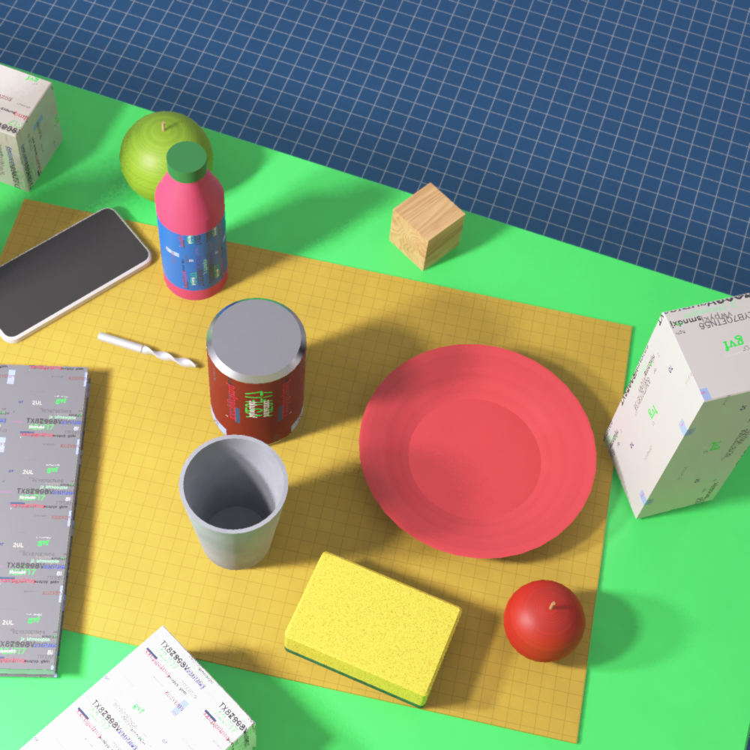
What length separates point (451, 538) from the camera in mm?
1061

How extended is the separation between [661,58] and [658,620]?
1328mm

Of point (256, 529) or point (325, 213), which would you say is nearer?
point (256, 529)

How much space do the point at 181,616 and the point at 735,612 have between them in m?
0.421

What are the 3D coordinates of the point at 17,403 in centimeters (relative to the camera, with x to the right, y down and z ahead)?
(-27.9, 2.3, 108.9)

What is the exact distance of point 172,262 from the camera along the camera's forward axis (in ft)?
3.696

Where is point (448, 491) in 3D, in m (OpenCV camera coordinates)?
(0.057, 0.092, 1.093)

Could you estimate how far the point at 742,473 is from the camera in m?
1.126

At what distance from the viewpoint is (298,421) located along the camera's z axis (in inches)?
43.76

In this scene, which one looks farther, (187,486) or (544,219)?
(544,219)

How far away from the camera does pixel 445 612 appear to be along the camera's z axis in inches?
39.86

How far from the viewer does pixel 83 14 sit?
2139 mm

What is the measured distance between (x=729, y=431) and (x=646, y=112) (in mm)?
1223

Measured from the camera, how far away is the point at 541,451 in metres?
1.115

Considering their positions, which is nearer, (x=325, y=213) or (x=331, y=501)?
(x=331, y=501)

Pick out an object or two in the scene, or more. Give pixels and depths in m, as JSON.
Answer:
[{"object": "phone", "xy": [67, 272], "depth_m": 1.164}, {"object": "cup", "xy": [234, 498], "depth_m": 1.065}]

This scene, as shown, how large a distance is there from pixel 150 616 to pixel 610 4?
4.987 feet

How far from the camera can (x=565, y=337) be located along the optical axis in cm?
117.6
